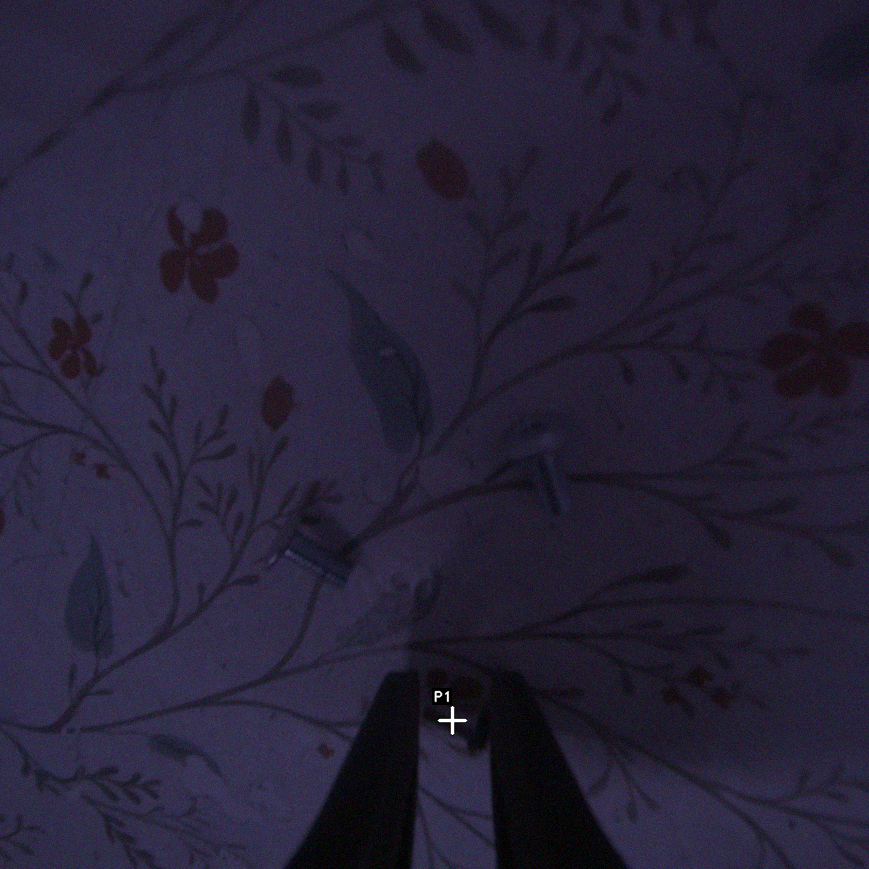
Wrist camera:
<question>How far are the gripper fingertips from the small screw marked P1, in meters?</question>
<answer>~0.012m</answer>
